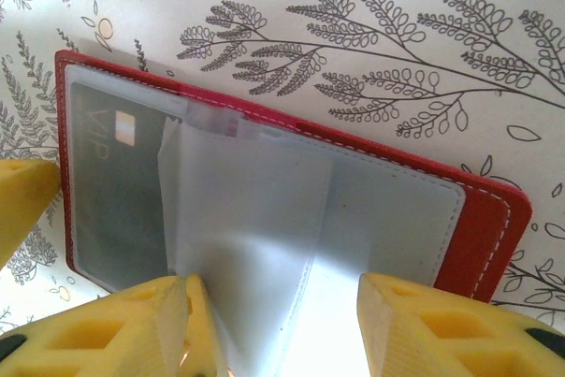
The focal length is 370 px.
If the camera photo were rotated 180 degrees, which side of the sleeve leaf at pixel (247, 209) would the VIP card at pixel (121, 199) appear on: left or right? right
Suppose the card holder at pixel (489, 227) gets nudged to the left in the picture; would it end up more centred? yes
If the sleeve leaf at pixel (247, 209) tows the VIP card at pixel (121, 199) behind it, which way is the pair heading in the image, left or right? right
